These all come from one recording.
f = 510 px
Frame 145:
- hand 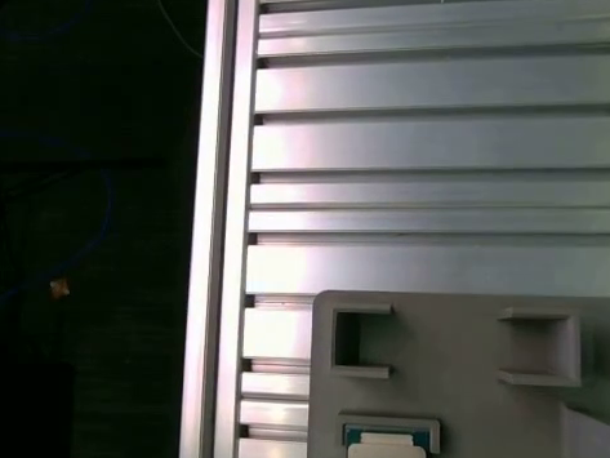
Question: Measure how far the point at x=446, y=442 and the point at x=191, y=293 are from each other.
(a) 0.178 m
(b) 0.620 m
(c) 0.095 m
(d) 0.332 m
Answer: a

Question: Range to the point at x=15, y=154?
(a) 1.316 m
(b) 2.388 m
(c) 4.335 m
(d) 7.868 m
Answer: a

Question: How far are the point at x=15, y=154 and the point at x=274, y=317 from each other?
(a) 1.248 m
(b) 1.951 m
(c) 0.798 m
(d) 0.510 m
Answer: a

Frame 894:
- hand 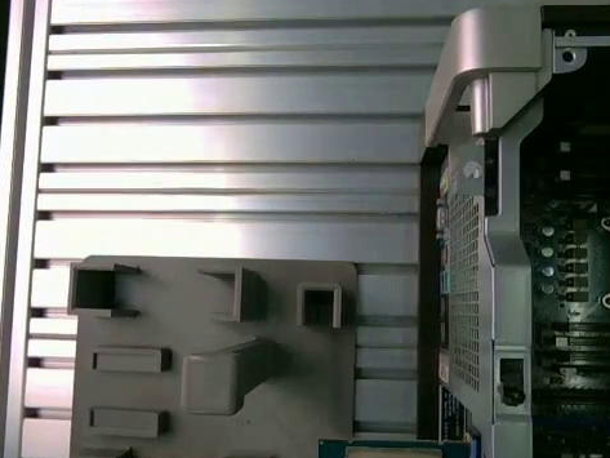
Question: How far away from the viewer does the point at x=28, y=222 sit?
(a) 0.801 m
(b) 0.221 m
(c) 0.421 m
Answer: c

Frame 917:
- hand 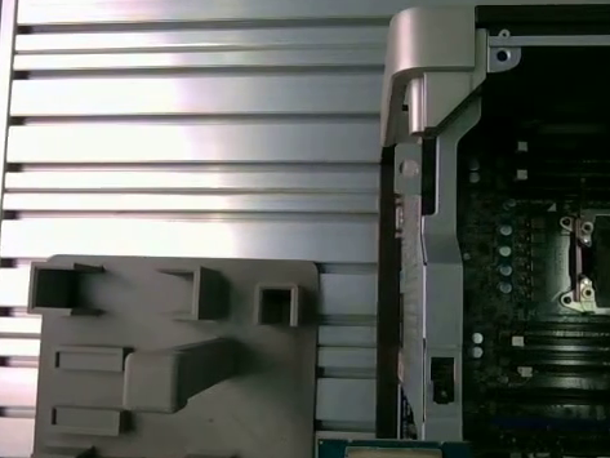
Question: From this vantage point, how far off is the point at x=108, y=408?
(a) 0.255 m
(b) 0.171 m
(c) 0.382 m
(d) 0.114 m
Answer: c

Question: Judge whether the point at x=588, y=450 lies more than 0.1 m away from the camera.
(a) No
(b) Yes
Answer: b

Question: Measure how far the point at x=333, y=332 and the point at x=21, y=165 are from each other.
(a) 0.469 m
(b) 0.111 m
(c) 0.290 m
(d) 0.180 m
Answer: c

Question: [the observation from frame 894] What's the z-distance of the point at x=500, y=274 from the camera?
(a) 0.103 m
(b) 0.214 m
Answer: b

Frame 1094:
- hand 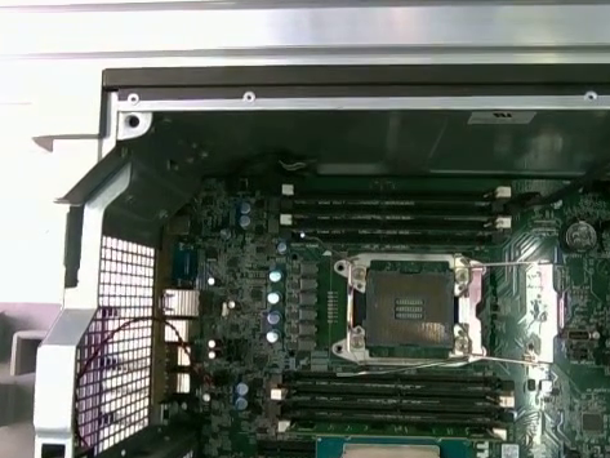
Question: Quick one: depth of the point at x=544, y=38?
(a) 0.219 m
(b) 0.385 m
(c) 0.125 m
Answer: b

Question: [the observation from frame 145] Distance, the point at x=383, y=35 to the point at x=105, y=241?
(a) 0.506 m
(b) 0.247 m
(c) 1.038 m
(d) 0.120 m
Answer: c

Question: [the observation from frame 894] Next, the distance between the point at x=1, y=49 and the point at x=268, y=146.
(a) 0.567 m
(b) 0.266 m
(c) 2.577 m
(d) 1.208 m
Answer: d

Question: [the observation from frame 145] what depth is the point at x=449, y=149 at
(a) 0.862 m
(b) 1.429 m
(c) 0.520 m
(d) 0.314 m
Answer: d

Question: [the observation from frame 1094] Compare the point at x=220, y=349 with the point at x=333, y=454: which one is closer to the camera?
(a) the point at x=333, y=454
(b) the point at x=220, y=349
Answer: a

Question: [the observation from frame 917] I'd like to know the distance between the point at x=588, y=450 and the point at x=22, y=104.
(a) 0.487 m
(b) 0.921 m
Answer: a

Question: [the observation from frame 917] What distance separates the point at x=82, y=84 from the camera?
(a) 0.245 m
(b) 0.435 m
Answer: b

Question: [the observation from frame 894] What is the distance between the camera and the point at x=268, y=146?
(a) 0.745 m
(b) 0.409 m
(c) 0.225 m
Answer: b

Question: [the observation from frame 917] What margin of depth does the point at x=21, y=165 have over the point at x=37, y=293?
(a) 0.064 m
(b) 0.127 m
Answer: a

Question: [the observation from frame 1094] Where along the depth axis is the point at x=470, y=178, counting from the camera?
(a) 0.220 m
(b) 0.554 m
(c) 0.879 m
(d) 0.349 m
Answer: d

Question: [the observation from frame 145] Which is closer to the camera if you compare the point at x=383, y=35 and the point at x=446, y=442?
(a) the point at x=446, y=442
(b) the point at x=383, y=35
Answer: a

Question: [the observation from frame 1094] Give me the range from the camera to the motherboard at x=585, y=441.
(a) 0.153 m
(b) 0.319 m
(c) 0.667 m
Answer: b

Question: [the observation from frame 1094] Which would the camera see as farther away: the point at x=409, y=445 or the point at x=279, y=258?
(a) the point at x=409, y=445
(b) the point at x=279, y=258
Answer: b

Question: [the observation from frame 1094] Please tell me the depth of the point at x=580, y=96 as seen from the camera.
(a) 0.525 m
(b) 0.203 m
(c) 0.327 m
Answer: b

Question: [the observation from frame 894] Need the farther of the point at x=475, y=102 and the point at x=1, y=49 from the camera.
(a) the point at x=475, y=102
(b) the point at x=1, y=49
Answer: b

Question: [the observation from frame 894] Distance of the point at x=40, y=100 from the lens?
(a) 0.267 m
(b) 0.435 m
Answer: b

